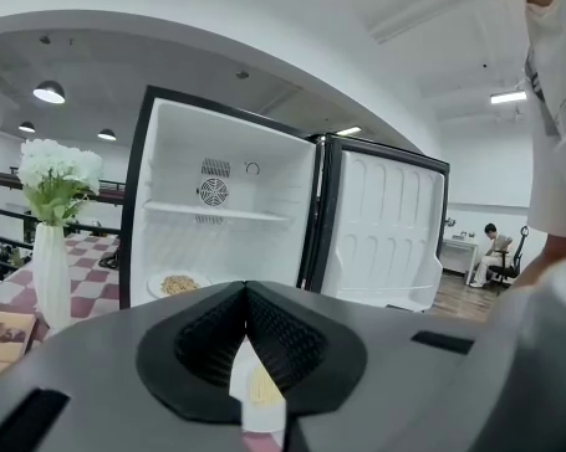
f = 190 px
**Question:** How far would I have to move to get from the point at 166,72 to the point at 269,175 in a straight line? [metres]
**Answer:** 3.12

**Question:** Work out how far the point at 269,175 is from the camera's viewpoint. [metres]
**Answer:** 0.58

**Question:** whether the point at 352,123 is farther from the viewer than the point at 166,72
Write 1 for yes and 0 for no.
**Answer:** 1

**Question:** Who is nearer to the camera, the point at 261,20 or the point at 113,50?
**Answer:** point at 261,20

